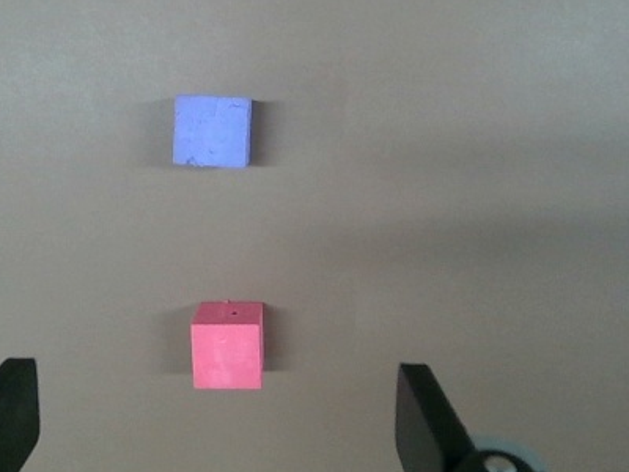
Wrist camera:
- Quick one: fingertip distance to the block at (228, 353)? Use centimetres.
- approximately 37.9 cm
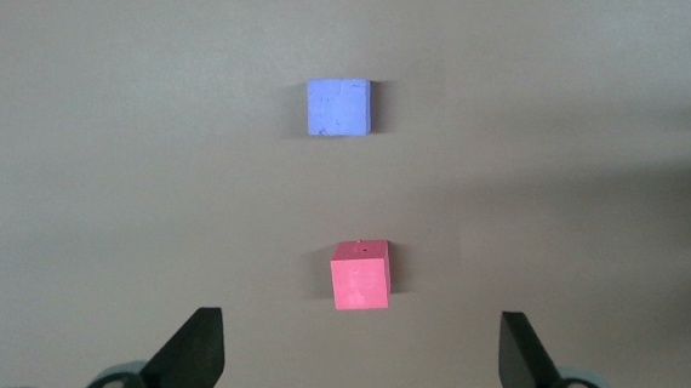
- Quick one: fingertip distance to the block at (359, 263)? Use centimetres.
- approximately 35.8 cm
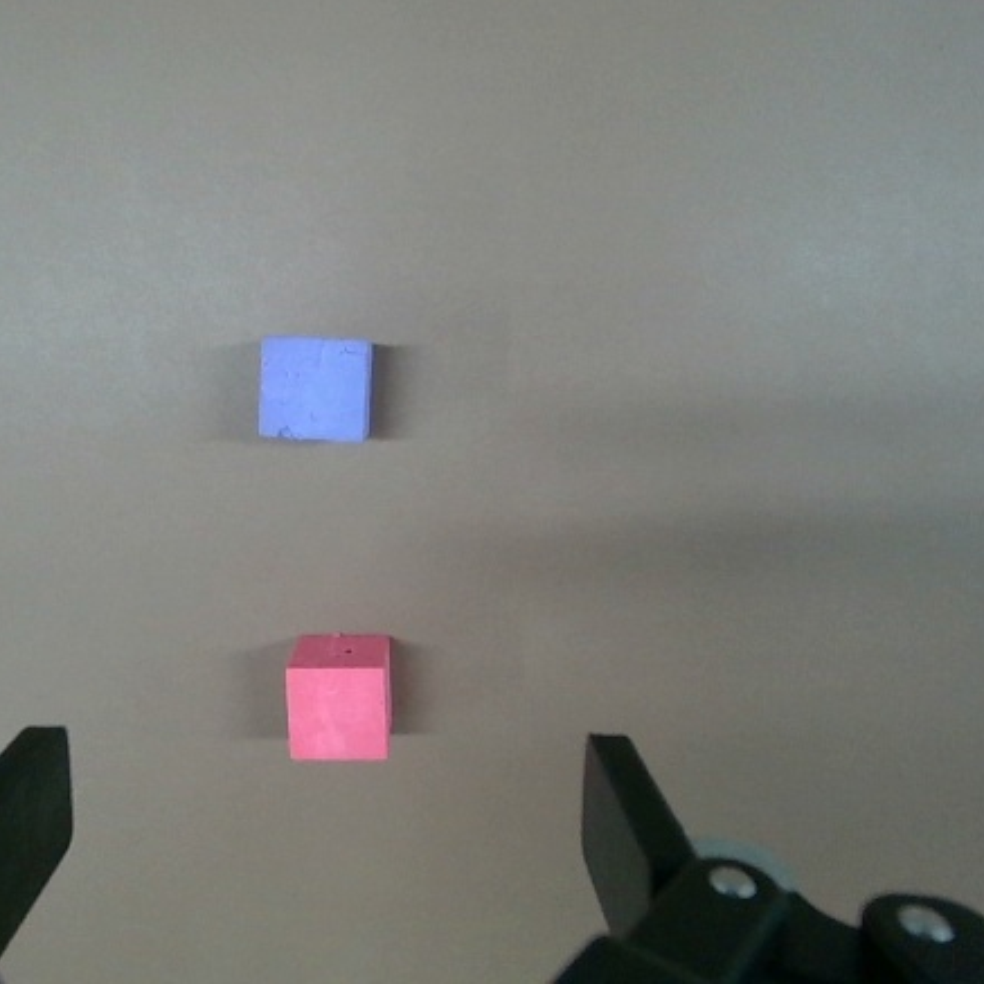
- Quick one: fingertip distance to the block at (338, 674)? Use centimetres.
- approximately 36.7 cm
